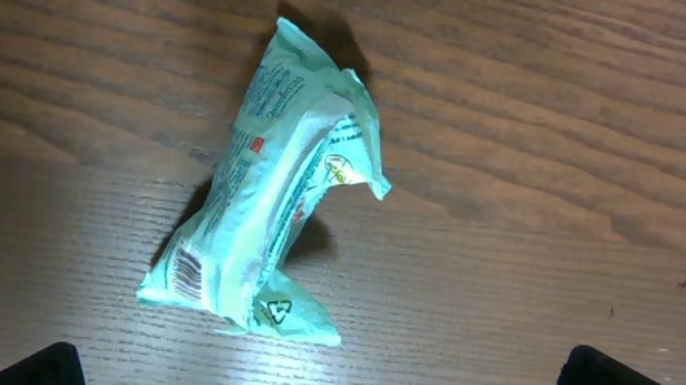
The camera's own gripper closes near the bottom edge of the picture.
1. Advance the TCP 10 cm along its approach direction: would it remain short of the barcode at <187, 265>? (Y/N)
N.
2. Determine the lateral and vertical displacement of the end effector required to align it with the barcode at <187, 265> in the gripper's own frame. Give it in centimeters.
5 cm left / 3 cm down.
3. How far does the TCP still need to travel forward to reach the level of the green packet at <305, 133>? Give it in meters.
~0.09 m.
